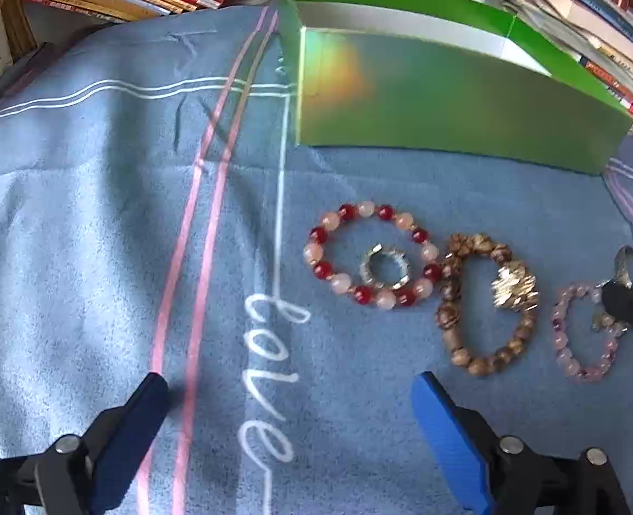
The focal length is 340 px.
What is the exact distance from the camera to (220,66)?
0.794ft

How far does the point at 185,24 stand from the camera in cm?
30.1

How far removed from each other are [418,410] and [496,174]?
0.16 meters

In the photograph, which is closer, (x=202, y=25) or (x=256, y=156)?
(x=256, y=156)

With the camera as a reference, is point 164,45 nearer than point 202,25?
Yes

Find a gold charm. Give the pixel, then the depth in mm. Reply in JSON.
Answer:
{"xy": [514, 286], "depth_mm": 137}

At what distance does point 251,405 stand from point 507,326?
0.12m

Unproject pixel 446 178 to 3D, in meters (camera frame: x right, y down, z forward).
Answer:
(0.077, -0.047, 0.186)

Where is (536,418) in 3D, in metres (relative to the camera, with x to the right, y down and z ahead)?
(0.099, 0.068, 0.113)

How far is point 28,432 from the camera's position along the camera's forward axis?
8.8 centimetres

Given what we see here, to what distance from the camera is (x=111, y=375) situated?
4.28 inches

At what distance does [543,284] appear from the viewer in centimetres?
15.2

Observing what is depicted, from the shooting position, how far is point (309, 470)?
0.326ft

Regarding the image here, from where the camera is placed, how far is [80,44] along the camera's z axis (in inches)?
11.87

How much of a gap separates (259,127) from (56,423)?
0.19 m

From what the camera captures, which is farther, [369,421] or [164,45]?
[164,45]

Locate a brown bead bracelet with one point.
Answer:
[486, 360]

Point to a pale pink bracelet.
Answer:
(563, 338)

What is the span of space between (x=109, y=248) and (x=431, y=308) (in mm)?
150

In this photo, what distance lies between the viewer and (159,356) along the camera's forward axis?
0.379 ft

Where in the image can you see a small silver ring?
[384,267]

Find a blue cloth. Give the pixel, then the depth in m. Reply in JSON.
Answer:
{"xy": [68, 263], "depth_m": 0.134}
